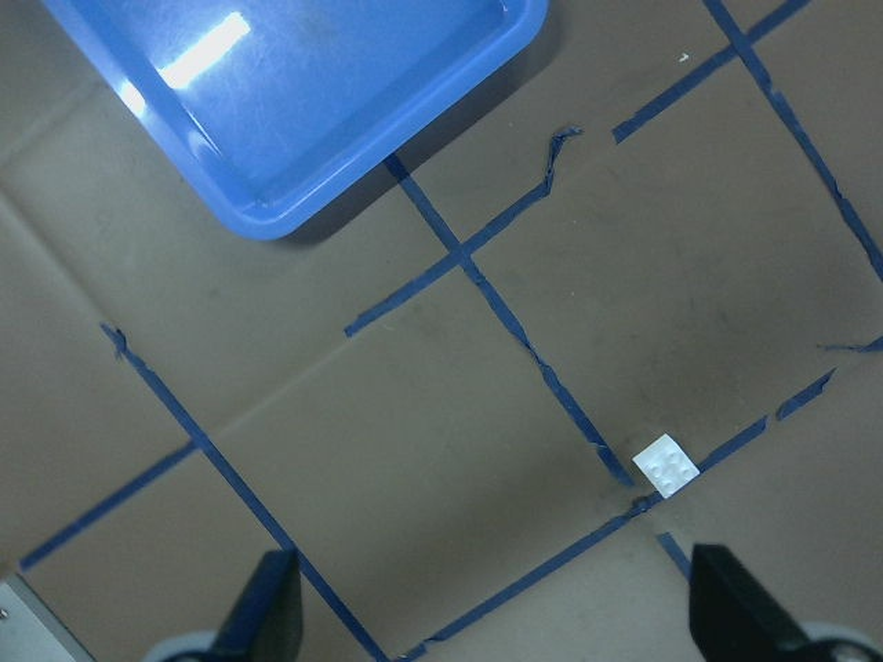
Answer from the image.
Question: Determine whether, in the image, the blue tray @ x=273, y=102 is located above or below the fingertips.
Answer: above

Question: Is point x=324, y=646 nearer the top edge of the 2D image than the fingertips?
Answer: no

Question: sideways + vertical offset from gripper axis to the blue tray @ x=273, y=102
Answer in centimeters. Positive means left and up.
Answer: (+13.2, +18.4)

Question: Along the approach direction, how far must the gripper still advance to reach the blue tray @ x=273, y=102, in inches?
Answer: 12.1

